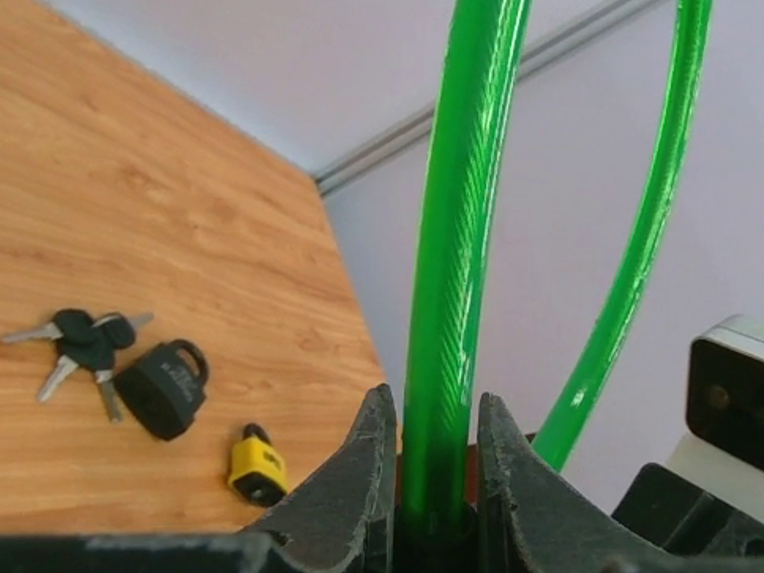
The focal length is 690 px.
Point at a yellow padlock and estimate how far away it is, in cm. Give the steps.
Location: (254, 458)
Edge pixels: (229, 464), (284, 464)
Size in pixels = 284 − 229 = 55 px
True size ≈ 4.2 cm
Distance = focal length × true size ÷ size in pixels = 690 × 4.2 ÷ 55 = 52.7 cm
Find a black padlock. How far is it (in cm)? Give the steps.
Location: (157, 385)
Edge pixels: (145, 353), (193, 420)
Size in pixels = √((193 − 145)² + (420 − 353)²) = 82 px
True size ≈ 5.5 cm
Distance = focal length × true size ÷ size in pixels = 690 × 5.5 ÷ 82 = 46.3 cm
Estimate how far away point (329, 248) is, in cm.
89.3
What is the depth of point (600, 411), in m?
0.833
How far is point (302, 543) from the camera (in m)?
0.073
